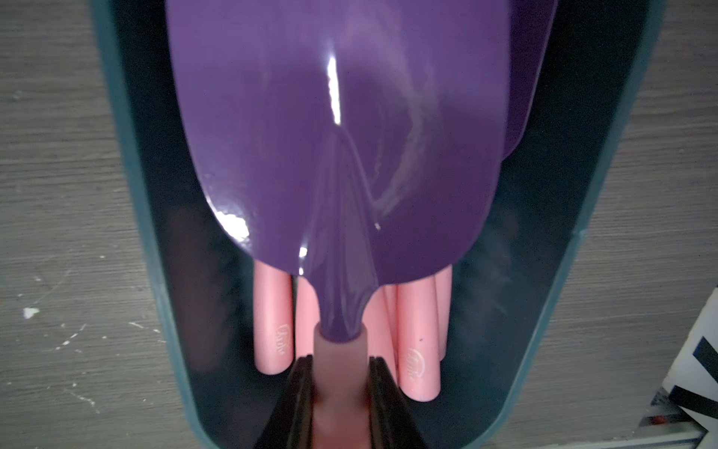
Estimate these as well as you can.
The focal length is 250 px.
Depth reading at point (x=508, y=386)? approx. 12.9 centimeters
How far away from the viewer does point (x=634, y=332) sit? approx. 21.1 centimeters
In this image, which is closer: point (x=55, y=406) or point (x=85, y=209)? point (x=85, y=209)
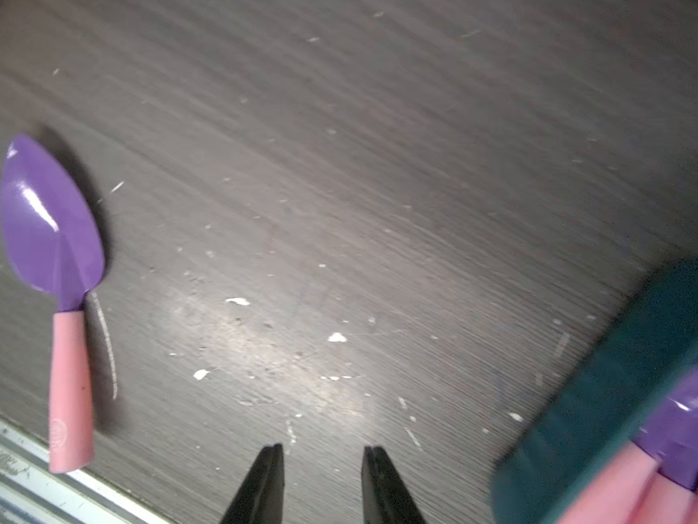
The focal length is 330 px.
Depth reading at point (x=646, y=431)? approx. 21.7 centimeters
How far away from the viewer does point (x=294, y=371) sit? approx. 23.9 centimeters
In this image, which is closer: point (x=540, y=506) or point (x=178, y=283)? point (x=540, y=506)
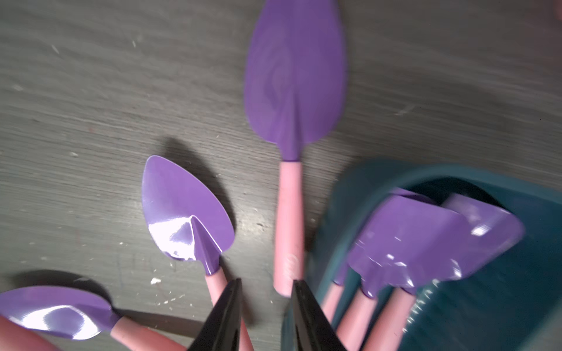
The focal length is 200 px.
Depth reading at point (x=269, y=228)? approx. 18.6 centimeters
How far away from the viewer does point (x=264, y=106) sit? approx. 14.9 centimeters
